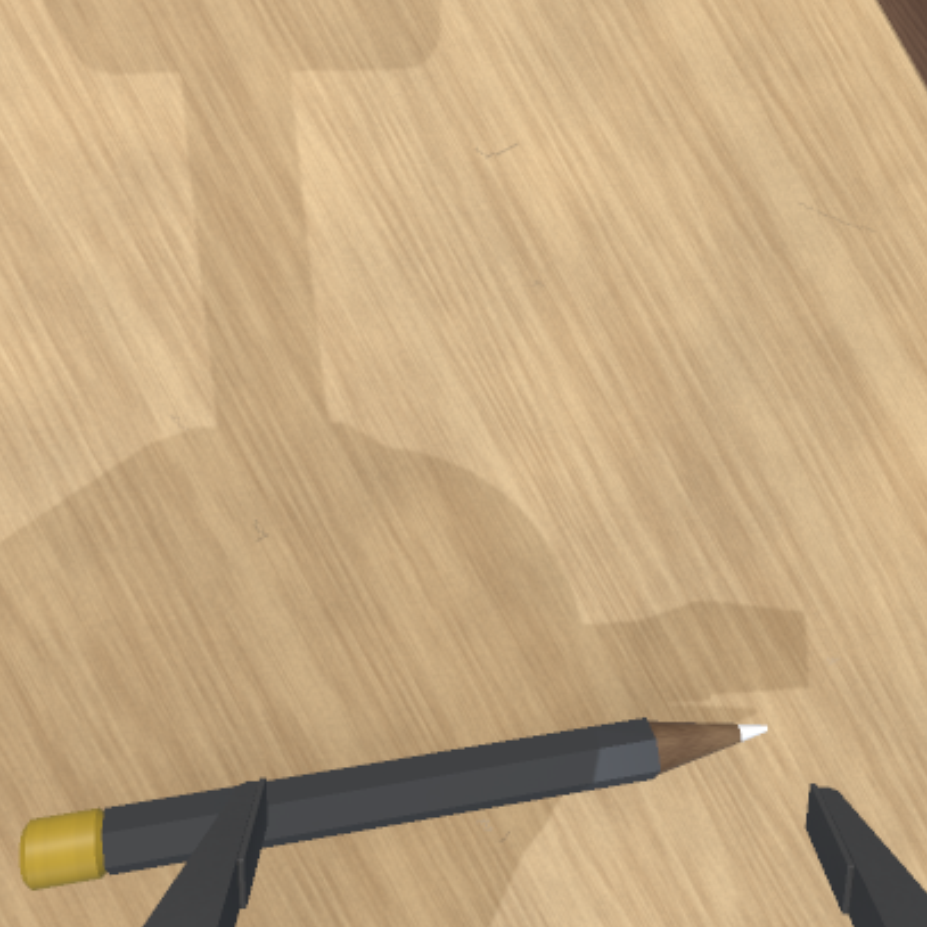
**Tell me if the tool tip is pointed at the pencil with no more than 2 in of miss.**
yes

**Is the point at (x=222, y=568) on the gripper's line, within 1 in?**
no

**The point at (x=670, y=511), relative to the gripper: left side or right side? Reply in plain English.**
Aligning the TCP with the point at (x=670, y=511) requires a shift to the right.

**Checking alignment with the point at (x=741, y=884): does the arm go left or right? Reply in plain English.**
Compared with the jaws, the point at (x=741, y=884) is off to the right.

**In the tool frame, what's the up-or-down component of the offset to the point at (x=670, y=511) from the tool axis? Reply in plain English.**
In end-effector coordinates, the vertical delta from the gripper's pointing axis to the point at (x=670, y=511) is 0.6 in up.

